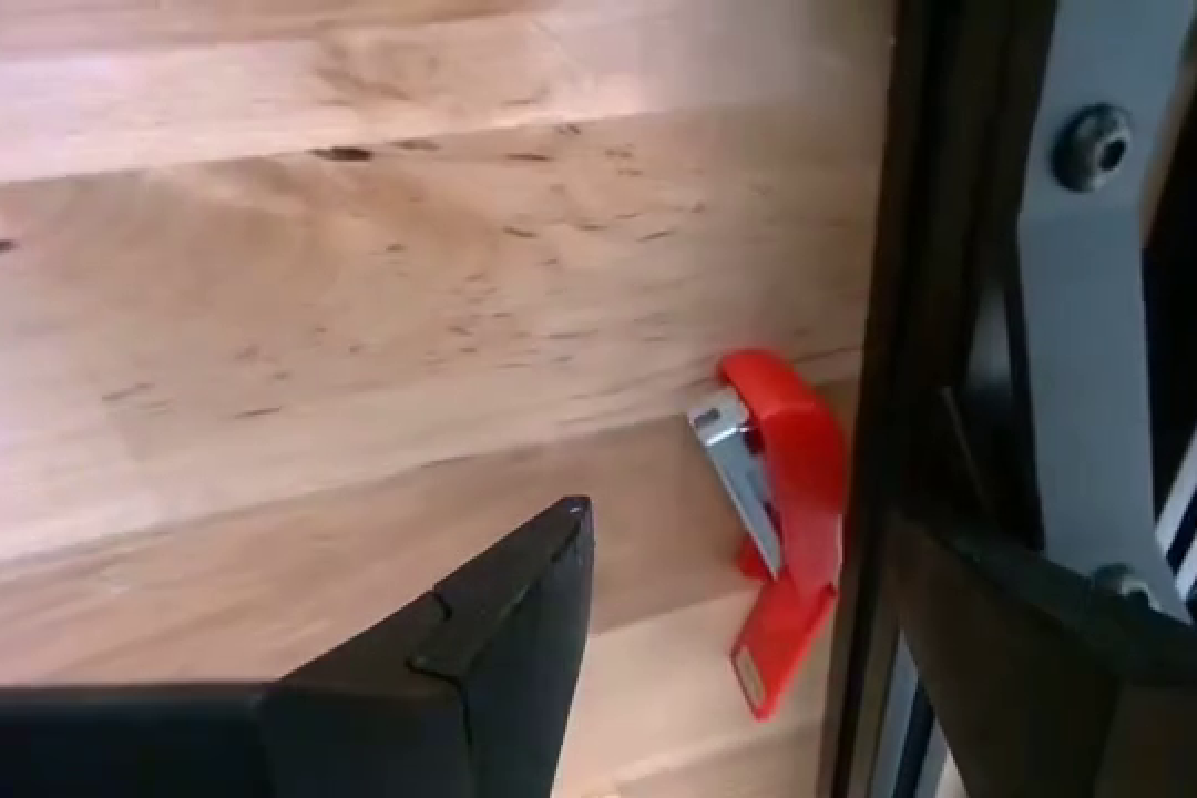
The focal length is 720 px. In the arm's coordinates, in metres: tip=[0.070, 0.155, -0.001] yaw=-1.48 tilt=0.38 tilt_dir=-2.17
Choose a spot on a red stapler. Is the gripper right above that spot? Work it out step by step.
Red stapler: pixel (770, 522)
Going straight down, the gripper lands at: (735, 489)
Offset right in the image ≈ 0.006 m
Offset up in the image ≈ -0.008 m
Image right, in the arm's axes = (cos(yaw), sin(yaw)) = (cos(-1.48), sin(-1.48)) = (0.091, -0.996)
Image up, in the arm's axes = (-sin(yaw), cos(yaw)) = (0.996, 0.091)
Move = offset right * image right + offset up * image up = 0.006 * (0.091, -0.996) + (-0.008) * (0.996, 0.091) = (-0.007, -0.007) m
Goal = tip + move = (0.070, 0.155) + (-0.007, -0.007) = (0.063, 0.148) m
Distance to move = sqrt((-0.007)^2 + (-0.007)^2) = 0.010 m
Lined up (within 0.02 m)? 0.010 < 0.02, so yes
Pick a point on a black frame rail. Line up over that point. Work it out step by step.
Black frame rail: pixel (936, 333)
Going straight down, the gripper lands at: (735, 489)
Offset right in the image ≈ 0.025 m
Offset up in the image ≈ 0.030 m
Image right, in the arm's axes = (cos(yaw), sin(yaw)) = (cos(-1.48), sin(-1.48)) = (0.091, -0.996)
Image up, in the arm's axes = (-sin(yaw), cos(yaw)) = (0.996, 0.091)
Move = offset right * image right + offset up * image up = 0.025 * (0.091, -0.996) + 0.030 * (0.996, 0.091) = (0.032, -0.022) m
Goal = tip + move = (0.070, 0.155) + (0.032, -0.022) = (0.102, 0.133) m
Distance to move = sqrt(0.032^2 + (-0.022)^2) = 0.039 m
Lined up before moving (within 0.02 m)? 0.039 >= 0.02, so no
